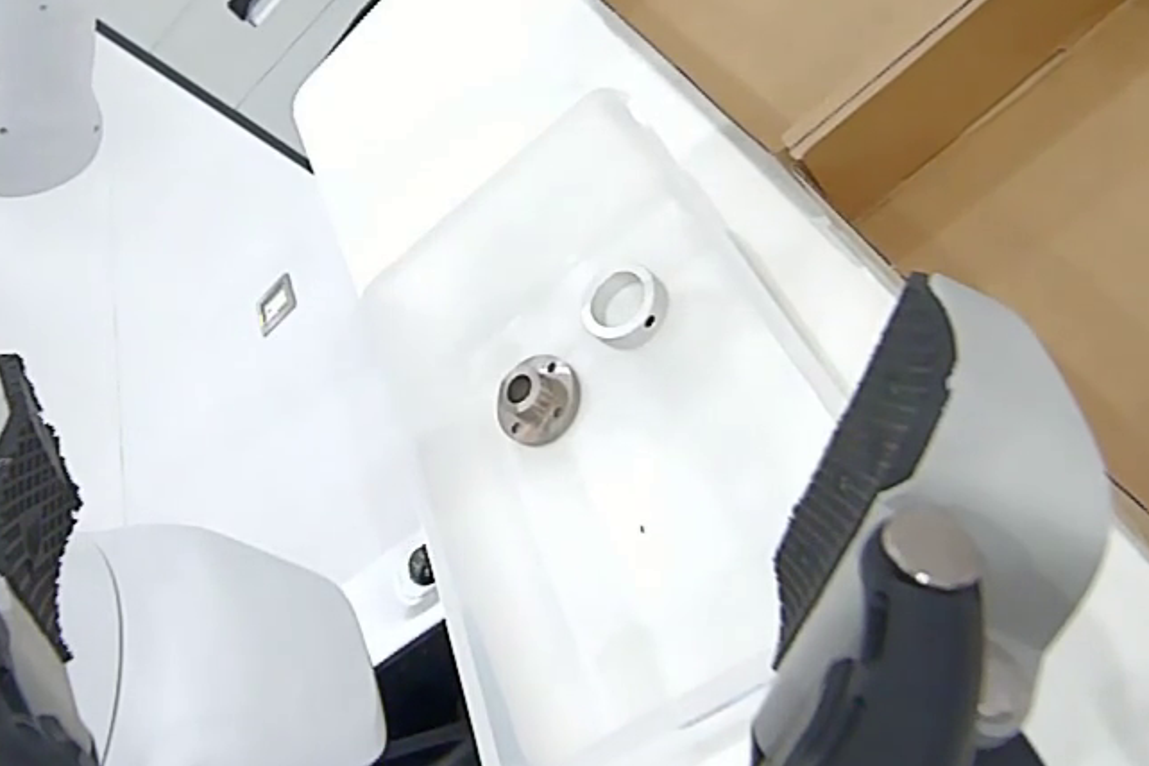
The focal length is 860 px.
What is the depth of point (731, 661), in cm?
39.0
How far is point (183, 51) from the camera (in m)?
1.102
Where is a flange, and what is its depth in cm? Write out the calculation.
Pixel: (532, 400)
Edge pixels: (505, 434), (570, 369)
Span in the image = sqrt((570 - 505)^2 + (434 - 369)^2) = 92 px
Actual span: about 5.5 cm
Distance = focal length * actual span / span in the image = 860 * 5.5 / 92 = 51.4 cm
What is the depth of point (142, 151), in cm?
342.9
